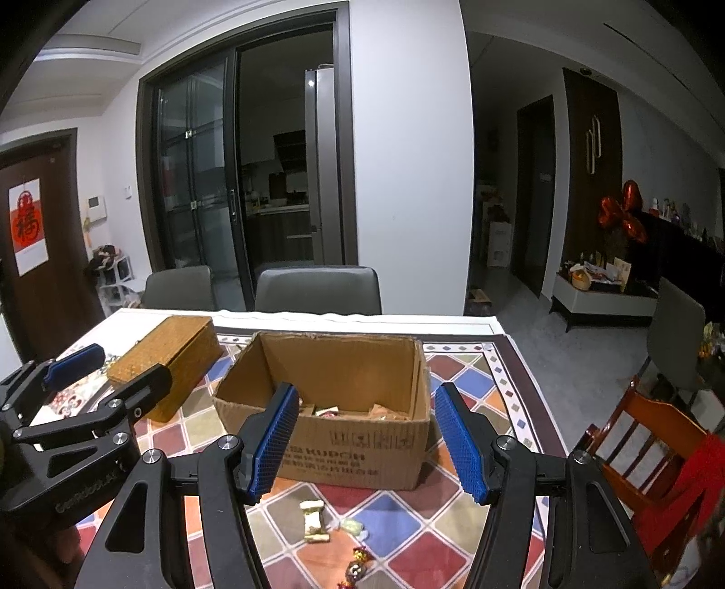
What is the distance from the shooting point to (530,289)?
8.922ft

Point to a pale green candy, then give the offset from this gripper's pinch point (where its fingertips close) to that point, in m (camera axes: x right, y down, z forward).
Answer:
[355, 527], offset (-0.015, 0.215, 0.127)

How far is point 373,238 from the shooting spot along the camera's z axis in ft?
4.61

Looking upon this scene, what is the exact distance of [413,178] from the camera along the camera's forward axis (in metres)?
1.24

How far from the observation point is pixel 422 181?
1246mm

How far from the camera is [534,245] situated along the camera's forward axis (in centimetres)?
263.2

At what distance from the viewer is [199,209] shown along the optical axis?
4.997ft

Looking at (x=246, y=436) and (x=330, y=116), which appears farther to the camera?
(x=330, y=116)

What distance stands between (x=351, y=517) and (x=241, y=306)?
5.965 feet

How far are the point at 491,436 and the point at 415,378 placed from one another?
0.29m

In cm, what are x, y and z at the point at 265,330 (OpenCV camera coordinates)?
(-26.6, 4.7, 70.2)

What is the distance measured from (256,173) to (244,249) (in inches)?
96.66

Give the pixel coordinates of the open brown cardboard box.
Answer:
(363, 453)

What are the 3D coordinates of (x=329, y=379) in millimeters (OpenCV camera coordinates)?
(-57, 102, 409)

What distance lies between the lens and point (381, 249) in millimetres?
1427

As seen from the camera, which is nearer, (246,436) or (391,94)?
(246,436)

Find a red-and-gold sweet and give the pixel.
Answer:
[356, 564]

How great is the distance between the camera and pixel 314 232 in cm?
168.9

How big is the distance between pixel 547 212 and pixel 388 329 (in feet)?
8.39

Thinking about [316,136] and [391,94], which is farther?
[316,136]

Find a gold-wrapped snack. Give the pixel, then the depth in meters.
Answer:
(315, 521), 0.261 meters
